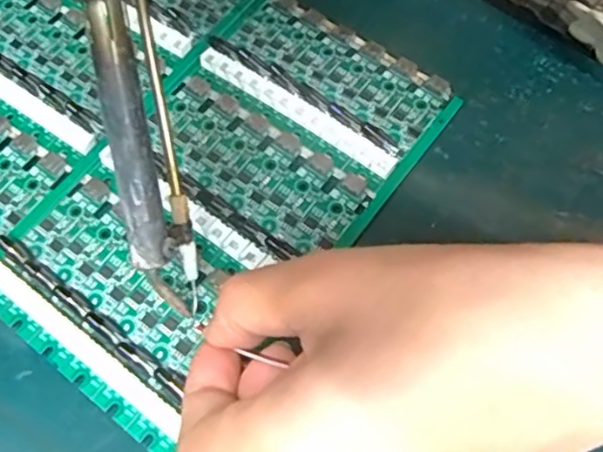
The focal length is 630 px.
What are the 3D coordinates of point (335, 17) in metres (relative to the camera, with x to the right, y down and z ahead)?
(0.015, -0.096, 0.292)

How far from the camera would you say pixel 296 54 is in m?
0.28

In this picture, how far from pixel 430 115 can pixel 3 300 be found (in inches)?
7.34

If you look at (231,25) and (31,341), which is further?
(231,25)

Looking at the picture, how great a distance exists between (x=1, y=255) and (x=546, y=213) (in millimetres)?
210

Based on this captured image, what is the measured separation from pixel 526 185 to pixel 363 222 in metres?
0.07

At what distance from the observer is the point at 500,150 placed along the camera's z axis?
266 mm

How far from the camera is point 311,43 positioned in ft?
0.94

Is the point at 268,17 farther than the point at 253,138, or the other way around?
the point at 268,17

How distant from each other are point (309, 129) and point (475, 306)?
129 millimetres

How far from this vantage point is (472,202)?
0.26 meters

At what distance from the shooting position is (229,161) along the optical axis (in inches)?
9.98

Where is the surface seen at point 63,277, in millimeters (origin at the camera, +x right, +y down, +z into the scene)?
(-89, 19, 228)

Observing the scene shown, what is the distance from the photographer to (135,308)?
224 millimetres

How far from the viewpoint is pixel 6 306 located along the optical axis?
0.727 feet

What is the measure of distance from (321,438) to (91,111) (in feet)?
0.58

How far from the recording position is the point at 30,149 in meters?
0.25

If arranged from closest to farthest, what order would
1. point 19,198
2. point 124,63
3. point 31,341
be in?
point 124,63 < point 31,341 < point 19,198

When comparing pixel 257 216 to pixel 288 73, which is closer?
pixel 257 216

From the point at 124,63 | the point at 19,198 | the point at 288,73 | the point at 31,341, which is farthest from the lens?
the point at 288,73

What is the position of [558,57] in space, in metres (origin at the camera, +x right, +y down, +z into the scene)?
(0.110, -0.073, 0.284)

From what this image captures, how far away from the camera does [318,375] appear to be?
0.501ft

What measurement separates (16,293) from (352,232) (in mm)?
127
